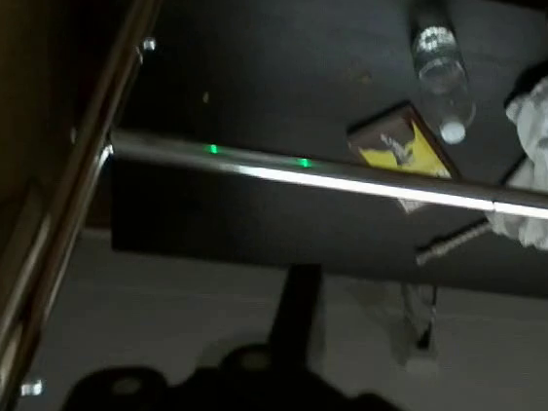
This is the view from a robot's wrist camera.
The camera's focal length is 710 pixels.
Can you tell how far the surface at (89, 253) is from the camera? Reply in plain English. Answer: The distance from the camera to the surface at (89, 253) is 1.70 meters.
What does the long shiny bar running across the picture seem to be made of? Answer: Shiny metal
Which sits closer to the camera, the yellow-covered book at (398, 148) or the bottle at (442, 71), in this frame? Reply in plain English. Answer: Weighing the yellow-covered book at (398, 148) against the bottle at (442, 71) for camera distance, the nearer is the bottle.
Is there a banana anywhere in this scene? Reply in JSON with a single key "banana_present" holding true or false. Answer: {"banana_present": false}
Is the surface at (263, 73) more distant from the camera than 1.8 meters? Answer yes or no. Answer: No.
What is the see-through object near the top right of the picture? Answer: It is a clear bottle with a white cap.
